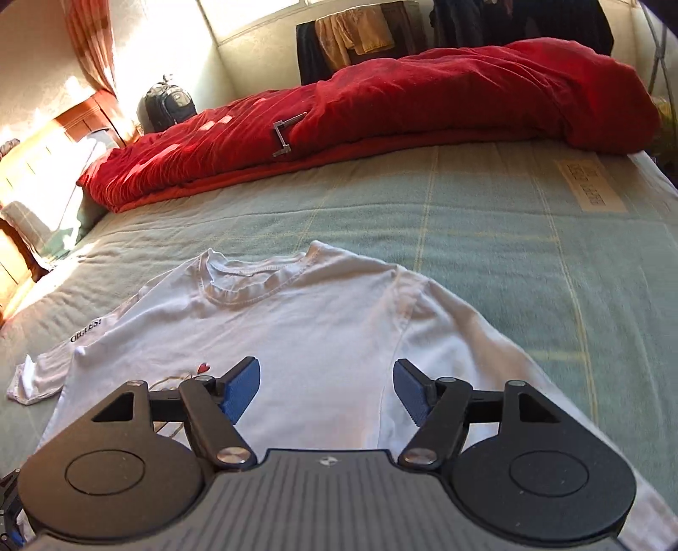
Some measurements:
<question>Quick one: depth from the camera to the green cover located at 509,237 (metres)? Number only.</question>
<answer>0.299</answer>
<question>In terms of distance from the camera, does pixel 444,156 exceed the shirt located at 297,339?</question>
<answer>yes</answer>
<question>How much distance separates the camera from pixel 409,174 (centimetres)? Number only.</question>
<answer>44.3</answer>
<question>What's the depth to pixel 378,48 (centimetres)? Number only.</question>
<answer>116.7</answer>
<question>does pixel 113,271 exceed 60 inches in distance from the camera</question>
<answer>no</answer>
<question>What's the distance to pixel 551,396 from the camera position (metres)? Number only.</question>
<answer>0.179</answer>
